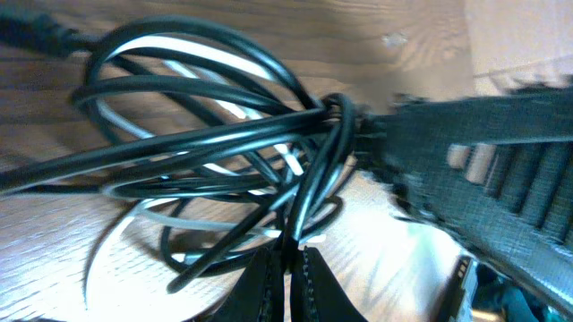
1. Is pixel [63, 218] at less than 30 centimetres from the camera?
Yes
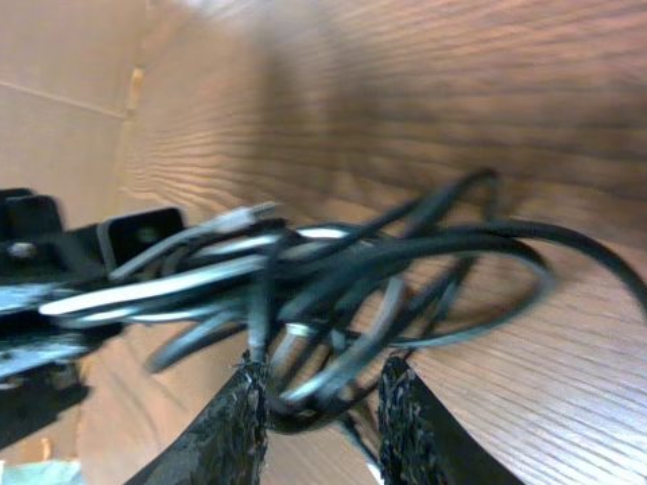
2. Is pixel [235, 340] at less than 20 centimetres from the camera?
No
